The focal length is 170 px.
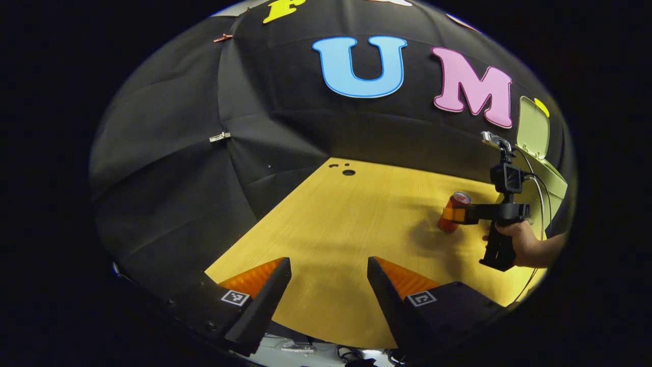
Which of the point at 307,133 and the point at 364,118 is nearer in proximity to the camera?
the point at 364,118

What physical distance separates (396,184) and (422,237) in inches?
11.21

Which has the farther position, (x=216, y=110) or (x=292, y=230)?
(x=216, y=110)

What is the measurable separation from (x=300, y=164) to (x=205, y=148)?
47.7 centimetres

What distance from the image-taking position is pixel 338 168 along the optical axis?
74.0cm

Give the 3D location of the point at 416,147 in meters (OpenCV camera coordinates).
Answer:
(0.360, -0.186, 0.571)

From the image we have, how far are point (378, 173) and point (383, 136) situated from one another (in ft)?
0.596

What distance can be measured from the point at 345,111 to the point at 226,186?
636 mm

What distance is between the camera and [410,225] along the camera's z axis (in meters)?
0.398

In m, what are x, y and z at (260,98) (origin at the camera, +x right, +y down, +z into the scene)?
(-0.314, -0.477, 0.606)

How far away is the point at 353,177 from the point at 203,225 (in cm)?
71.7

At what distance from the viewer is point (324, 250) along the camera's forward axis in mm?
348

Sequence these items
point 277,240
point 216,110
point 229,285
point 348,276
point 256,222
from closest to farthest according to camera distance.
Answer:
1. point 229,285
2. point 348,276
3. point 277,240
4. point 216,110
5. point 256,222

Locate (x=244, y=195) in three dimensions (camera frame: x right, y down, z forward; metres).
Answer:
(-0.418, 0.045, 0.750)

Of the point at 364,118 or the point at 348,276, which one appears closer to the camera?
the point at 348,276

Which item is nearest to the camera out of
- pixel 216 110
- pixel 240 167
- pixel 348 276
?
pixel 348 276

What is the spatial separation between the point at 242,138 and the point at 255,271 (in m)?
0.719

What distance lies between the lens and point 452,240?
12.63 inches

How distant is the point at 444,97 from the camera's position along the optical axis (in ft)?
1.205

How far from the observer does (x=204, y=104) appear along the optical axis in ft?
1.444

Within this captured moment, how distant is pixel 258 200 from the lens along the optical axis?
2.675ft

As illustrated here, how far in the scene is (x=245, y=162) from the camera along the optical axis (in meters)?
0.709

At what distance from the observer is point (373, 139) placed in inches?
24.61
